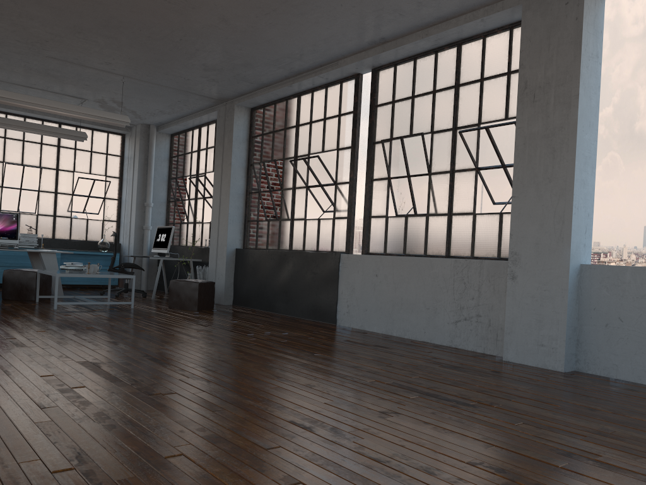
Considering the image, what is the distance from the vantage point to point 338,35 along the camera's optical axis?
6.12 meters

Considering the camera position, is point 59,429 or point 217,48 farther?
point 217,48

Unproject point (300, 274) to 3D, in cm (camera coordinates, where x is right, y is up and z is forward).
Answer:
(-30, -22, 759)

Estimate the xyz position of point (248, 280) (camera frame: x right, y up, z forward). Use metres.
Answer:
(-1.14, -0.34, 8.58)

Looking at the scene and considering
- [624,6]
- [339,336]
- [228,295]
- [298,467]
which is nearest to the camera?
[298,467]

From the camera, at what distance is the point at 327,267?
714 cm

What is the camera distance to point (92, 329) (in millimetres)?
5452

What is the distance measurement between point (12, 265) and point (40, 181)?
178cm

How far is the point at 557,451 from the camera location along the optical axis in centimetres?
252

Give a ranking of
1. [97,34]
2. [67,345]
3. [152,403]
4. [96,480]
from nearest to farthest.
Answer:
[96,480] < [152,403] < [67,345] < [97,34]

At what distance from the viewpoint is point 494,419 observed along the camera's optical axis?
2.99 m

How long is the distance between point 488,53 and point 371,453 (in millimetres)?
4570

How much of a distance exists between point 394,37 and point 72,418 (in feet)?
16.7

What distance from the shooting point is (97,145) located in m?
11.3

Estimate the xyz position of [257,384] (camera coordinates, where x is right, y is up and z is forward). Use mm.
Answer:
(-409, -789, 3500)

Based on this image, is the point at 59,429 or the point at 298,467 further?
the point at 59,429

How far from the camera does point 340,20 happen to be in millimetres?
5743

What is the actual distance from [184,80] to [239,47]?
1733 mm

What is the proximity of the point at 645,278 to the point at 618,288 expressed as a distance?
209mm

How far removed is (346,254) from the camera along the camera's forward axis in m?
6.90

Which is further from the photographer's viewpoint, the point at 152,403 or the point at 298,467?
the point at 152,403

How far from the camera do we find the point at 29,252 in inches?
367

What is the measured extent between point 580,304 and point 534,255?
55cm
